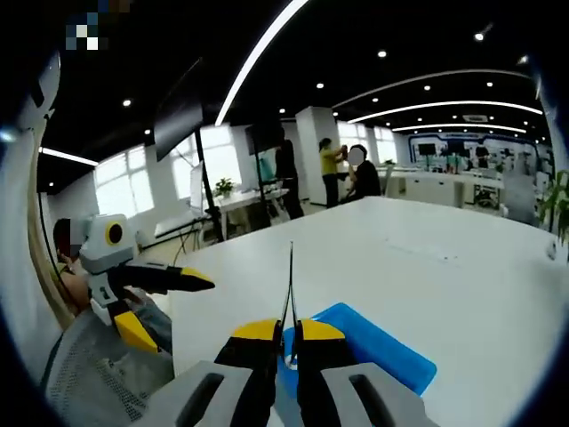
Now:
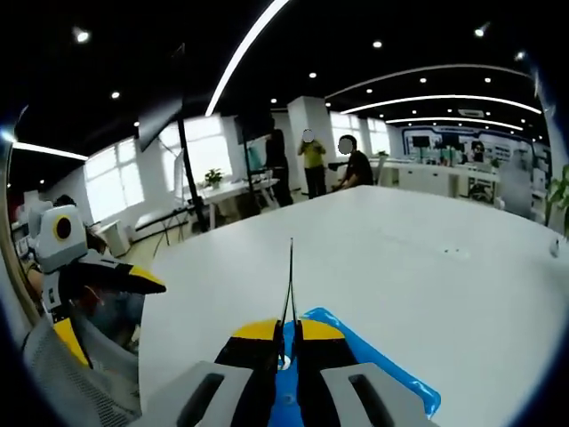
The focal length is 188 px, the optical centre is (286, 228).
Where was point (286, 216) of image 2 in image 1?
[298, 227]
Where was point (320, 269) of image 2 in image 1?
[333, 275]
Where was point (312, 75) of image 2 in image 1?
[319, 85]
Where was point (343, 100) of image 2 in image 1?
[350, 110]
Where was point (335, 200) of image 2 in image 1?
[343, 211]
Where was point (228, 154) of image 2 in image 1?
[238, 163]
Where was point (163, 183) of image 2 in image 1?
[173, 191]
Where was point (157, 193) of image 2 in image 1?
[168, 201]
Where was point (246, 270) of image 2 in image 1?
[267, 276]
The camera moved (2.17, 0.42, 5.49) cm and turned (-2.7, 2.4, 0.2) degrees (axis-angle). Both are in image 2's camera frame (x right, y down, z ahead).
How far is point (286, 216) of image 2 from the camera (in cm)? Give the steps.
In image 1: (298, 227)
Lens distortion: small
With the camera's turn undone = (298, 227) rotated by (2.7, -2.4, -0.2) degrees = (290, 218)
Parallax in x = 290 − 286 = 4 px, too small to triangulate
Depth ≈ 71.8 cm
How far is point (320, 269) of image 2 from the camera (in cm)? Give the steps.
In image 1: (333, 275)
Lens distortion: small
With the camera's turn undone = (333, 275) rotated by (2.7, -2.4, -0.2) degrees = (324, 265)
Parallax in x = 324 − 320 = 4 px, too small to triangulate
Depth ≈ 35.5 cm
